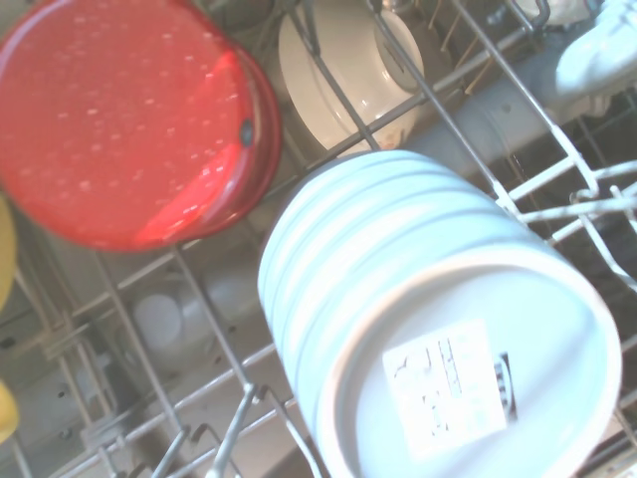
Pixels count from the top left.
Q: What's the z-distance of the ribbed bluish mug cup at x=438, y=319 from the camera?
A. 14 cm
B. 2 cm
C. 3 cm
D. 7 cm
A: A. 14 cm
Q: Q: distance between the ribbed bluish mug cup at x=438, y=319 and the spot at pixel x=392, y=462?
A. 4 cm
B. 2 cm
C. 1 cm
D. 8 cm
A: A. 4 cm
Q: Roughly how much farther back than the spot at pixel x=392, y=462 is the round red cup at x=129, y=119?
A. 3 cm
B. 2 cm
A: A. 3 cm
